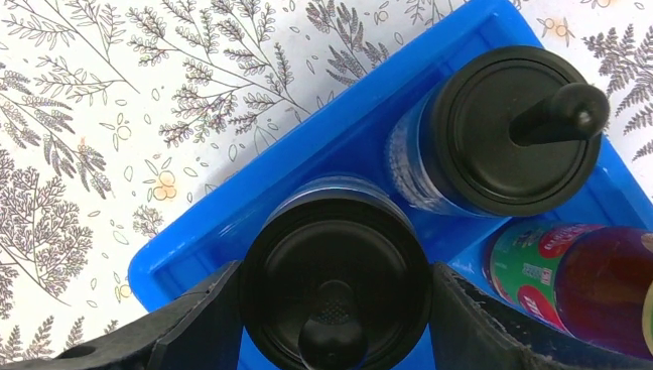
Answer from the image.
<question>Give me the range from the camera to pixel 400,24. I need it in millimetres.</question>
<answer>270 mm.</answer>
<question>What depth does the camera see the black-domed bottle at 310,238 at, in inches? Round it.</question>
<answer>5 in.</answer>
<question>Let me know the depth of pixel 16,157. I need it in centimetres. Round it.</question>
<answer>26 cm.</answer>
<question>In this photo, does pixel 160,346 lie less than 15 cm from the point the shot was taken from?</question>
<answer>Yes.</answer>
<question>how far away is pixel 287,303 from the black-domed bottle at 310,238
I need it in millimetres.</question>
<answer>21 mm.</answer>
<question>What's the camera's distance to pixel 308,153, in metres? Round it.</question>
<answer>0.18 m.</answer>
